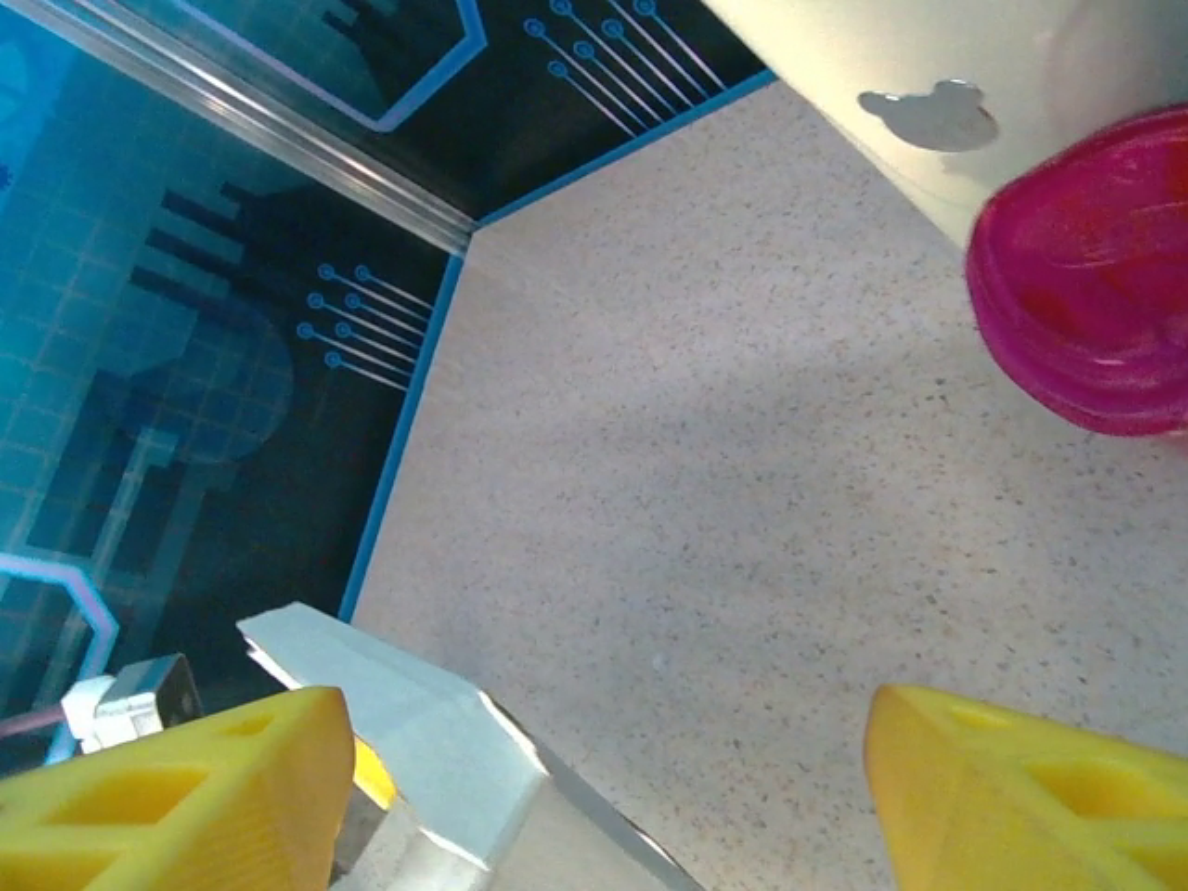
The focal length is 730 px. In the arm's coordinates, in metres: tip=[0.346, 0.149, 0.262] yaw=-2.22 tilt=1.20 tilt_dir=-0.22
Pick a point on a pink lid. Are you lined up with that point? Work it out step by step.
Pink lid: at (1079, 249)
Going straight down, the gripper lands at: (1164, 827)
Error right in the picture ≈ 0.057 m (measured in the arm's xy plane; from this camera angle, the point appears left of the landing spot)
Error up in the picture ≈ 0.145 m
Picture right, in the arm's axes = (cos(yaw), sin(yaw)) = (cos(-2.22), sin(-2.22)) = (-0.605, -0.797)
Picture up, in the arm's axes = (-sin(yaw), cos(yaw)) = (0.797, -0.605)
Move = error right · picture right + error up · picture up = 0.057 · (-0.605, -0.797) + 0.145 · (0.797, -0.605) = (0.081, -0.133) m
Goal = tip + move = (0.346, 0.149) + (0.081, -0.133) = (0.427, 0.016) m
Distance to move = √(0.081² + (-0.133)²) = 0.156 m
Lined up (within 0.02 m)? 0.156 ≥ 0.02, so no
